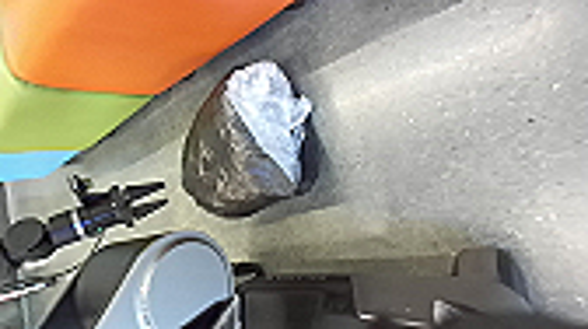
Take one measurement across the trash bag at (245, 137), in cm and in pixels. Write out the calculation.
True size ~ 32.9 cm
Endpoints: (236, 216), (255, 64)
Size in pixels = sqrt((255 - 236)**2 + (216 - 64)**2) = 153 px
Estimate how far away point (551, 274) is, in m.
0.484
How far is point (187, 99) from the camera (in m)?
1.042
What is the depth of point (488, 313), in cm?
25.7
